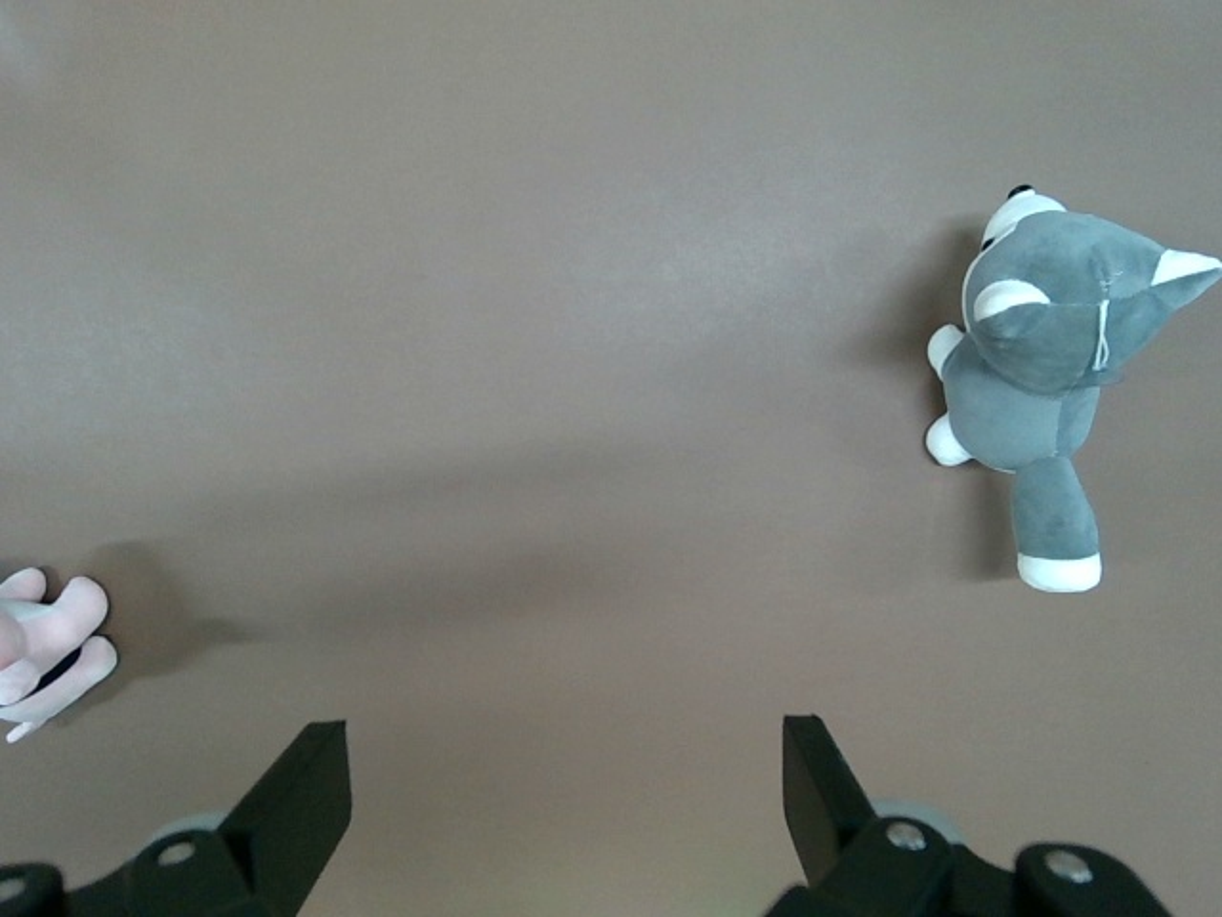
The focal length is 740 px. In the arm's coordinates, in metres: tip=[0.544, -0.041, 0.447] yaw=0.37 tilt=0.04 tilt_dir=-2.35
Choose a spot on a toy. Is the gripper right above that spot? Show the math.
Toy: at (1066, 291)
Spot straight below the gripper: (619, 460)
Offset right in the picture ≈ 0.271 m
Offset up in the picture ≈ 0.118 m
Picture right, in the arm's axes = (cos(yaw), sin(yaw)) = (cos(0.37), sin(0.37)) = (0.932, 0.362)
Picture up, in the arm's axes = (-sin(yaw), cos(yaw)) = (-0.362, 0.932)
Move = offset right × picture right + offset up × picture up = 0.271 × (0.932, 0.362) + 0.118 × (-0.362, 0.932) = (0.210, 0.208) m
New position = tip + move = (0.544, -0.041) + (0.210, 0.208) = (0.754, 0.167) m
Distance to move = √(0.210² + 0.208²) = 0.296 m
Lined up (within 0.02 m)? 0.296 ≥ 0.02, so no
